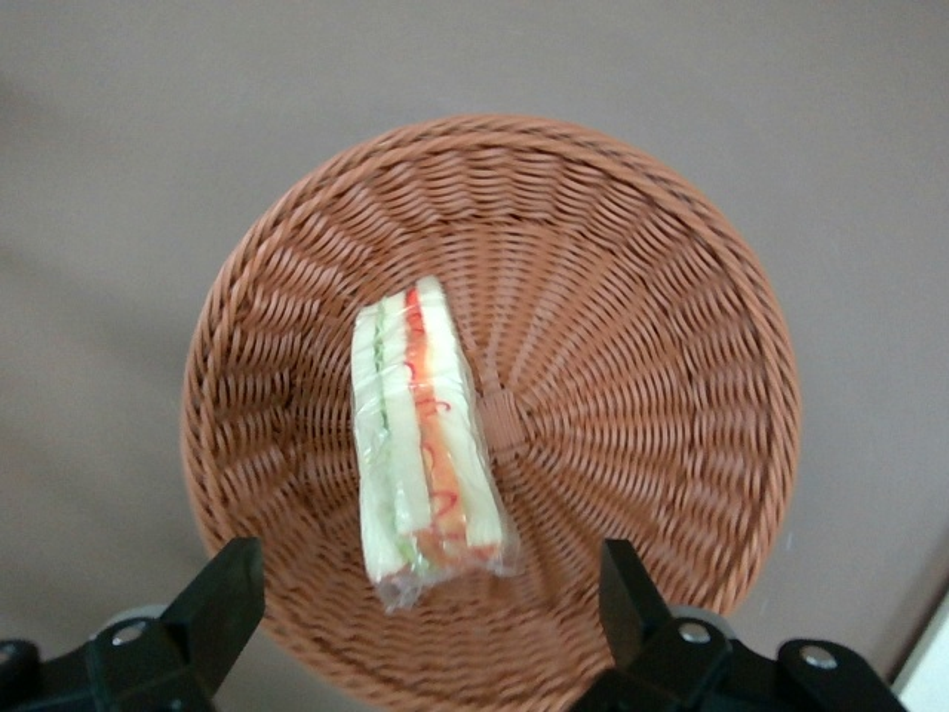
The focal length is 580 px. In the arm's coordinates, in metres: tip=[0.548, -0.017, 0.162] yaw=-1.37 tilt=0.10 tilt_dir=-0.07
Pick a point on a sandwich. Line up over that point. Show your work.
Sandwich: pixel (424, 439)
Going straight down, the gripper lands at: (440, 505)
Gap right in the picture: about -0.007 m
Gap up in the picture: about 0.019 m
Picture right, in the arm's axes = (cos(yaw), sin(yaw)) = (cos(-1.37), sin(-1.37)) = (0.199, -0.980)
Picture up, in the arm's axes = (-sin(yaw), cos(yaw)) = (0.980, 0.199)
Move = gap right * picture right + gap up * picture up = -0.007 * (0.199, -0.980) + 0.019 * (0.980, 0.199) = (0.017, 0.011) m
Target = tip + move = (0.548, -0.017) + (0.017, 0.011) = (0.565, -0.006) m
Length of the move = sqrt(0.017^2 + 0.011^2) = 0.02025 m
Lined up before moving (within 0.02 m)? 0.02025 >= 0.02, so no
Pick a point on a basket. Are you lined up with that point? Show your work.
Basket: pixel (636, 295)
Going straight down, the gripper lands at: (440, 505)
Gap right in the picture: about 0.101 m
Gap up in the picture: about 0.077 m
Picture right, in the arm's axes = (cos(yaw), sin(yaw)) = (cos(-1.37), sin(-1.37)) = (0.199, -0.980)
Picture up, in the arm's axes = (-sin(yaw), cos(yaw)) = (0.980, 0.199)
Move = gap right * picture right + gap up * picture up = 0.101 * (0.199, -0.980) + 0.077 * (0.980, 0.199) = (0.096, -0.084) m
Target = tip + move = (0.548, -0.017) + (0.096, -0.084) = (0.644, -0.101) m
Length of the move = sqrt(0.096^2 + (-0.084)^2) = 0.128 m
Lined up (within 0.02 m)? 0.128 >= 0.02, so no
